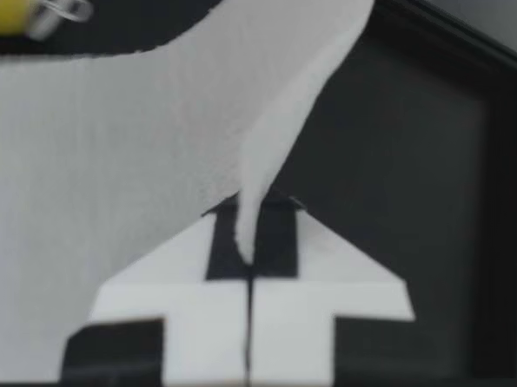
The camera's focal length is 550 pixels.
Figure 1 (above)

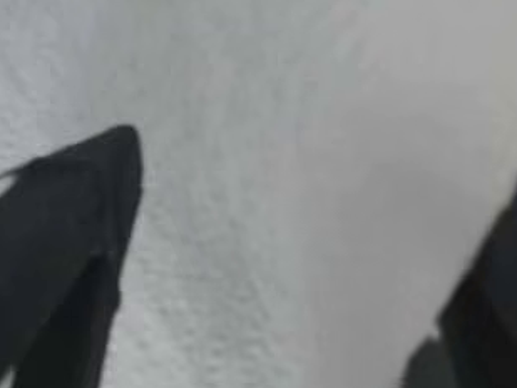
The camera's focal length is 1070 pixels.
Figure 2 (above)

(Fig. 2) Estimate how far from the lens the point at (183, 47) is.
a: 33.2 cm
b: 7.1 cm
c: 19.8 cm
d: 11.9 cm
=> c
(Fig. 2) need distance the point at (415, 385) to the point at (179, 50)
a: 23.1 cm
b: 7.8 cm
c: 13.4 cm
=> b
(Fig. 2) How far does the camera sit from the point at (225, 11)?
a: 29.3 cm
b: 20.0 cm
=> b
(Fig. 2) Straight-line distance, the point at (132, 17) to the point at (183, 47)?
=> 1.1 cm.
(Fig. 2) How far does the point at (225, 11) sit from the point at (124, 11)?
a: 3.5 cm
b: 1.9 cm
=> b
